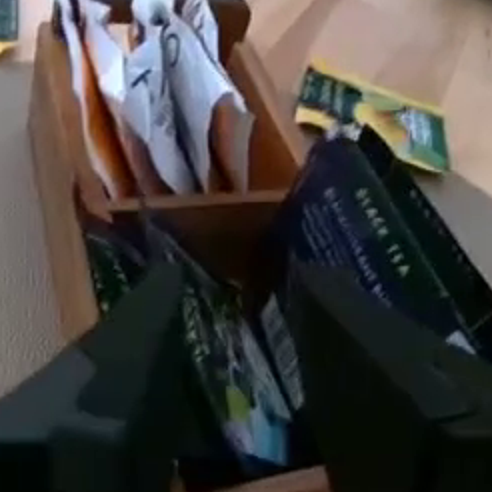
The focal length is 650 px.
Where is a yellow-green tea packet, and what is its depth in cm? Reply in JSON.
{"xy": [341, 99], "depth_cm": 31.7}
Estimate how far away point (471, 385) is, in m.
0.064
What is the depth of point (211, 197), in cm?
18.2
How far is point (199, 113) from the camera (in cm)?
16.9
